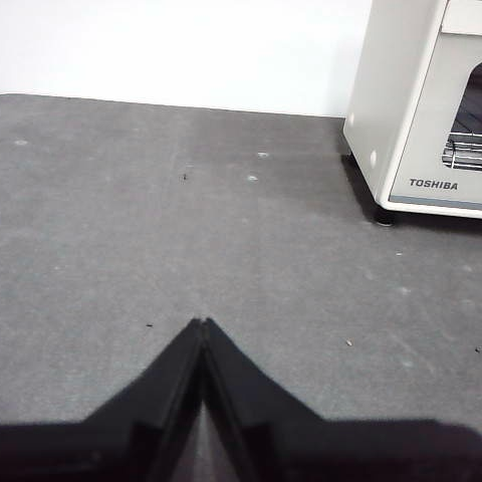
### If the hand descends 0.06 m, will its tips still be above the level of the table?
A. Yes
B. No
A

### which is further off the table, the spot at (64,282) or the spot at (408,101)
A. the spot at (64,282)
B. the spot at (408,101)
B

